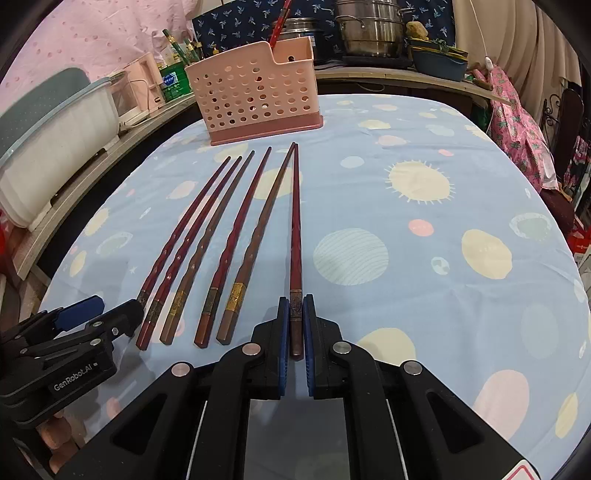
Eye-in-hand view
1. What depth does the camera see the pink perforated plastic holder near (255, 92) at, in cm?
Approximately 26.0 cm.
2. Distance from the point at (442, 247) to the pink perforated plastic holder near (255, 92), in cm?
The distance is about 29.4 cm.
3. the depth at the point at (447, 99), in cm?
It's 56.5 cm away.
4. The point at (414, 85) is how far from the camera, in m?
Its depth is about 0.545 m.
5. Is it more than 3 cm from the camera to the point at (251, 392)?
Yes
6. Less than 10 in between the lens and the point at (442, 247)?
Yes
